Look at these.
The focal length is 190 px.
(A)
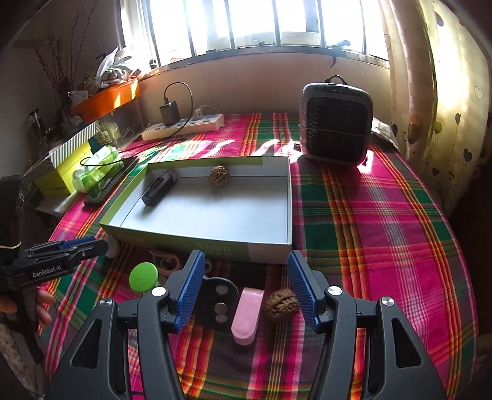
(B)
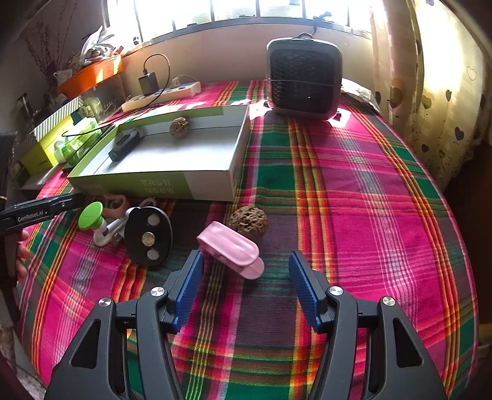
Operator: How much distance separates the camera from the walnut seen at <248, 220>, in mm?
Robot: 133
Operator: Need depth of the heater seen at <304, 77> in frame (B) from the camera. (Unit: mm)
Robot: 212
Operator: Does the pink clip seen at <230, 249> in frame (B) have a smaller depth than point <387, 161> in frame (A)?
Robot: Yes
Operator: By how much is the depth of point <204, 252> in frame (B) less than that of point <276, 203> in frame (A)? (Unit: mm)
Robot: 99
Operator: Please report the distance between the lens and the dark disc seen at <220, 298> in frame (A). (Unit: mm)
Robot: 141
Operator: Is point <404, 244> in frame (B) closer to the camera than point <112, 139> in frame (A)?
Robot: Yes
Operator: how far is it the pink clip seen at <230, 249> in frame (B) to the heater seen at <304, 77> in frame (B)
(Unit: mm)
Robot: 249
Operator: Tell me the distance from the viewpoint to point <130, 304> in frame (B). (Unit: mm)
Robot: 68
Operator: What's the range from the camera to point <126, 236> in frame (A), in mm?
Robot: 199
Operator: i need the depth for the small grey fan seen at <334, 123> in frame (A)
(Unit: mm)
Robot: 235
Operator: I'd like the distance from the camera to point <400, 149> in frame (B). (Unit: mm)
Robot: 213
